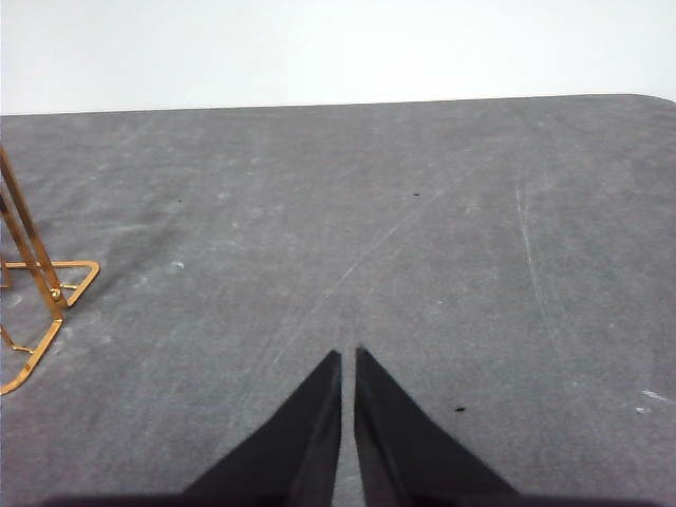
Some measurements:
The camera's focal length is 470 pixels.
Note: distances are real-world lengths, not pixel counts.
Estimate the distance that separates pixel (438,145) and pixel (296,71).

24.9 centimeters

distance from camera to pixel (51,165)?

53.7 centimeters

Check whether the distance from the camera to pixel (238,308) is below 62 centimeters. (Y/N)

Y

